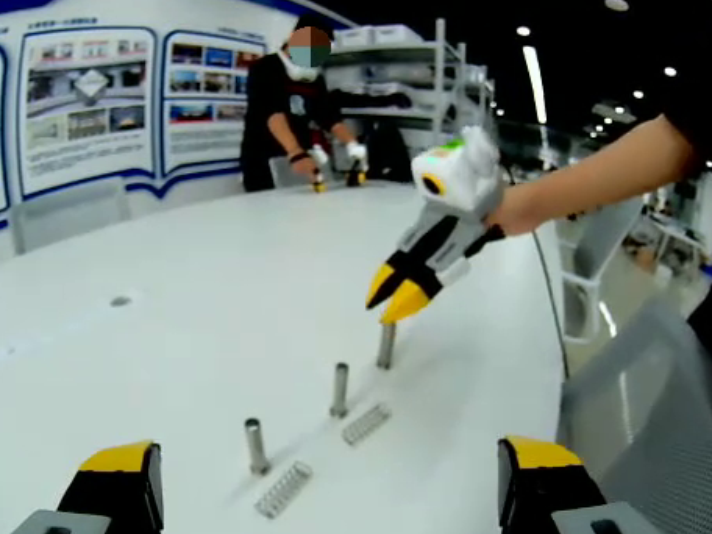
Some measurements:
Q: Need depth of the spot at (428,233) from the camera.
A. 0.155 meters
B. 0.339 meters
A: B
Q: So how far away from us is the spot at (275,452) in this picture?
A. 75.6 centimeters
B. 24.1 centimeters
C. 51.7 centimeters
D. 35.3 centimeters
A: B
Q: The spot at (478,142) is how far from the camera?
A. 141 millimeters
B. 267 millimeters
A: B
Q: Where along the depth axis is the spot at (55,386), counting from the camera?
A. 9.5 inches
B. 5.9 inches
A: A
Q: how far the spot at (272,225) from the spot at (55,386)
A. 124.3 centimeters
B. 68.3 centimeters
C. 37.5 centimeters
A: B
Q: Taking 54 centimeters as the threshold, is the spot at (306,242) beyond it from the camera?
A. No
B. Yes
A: B
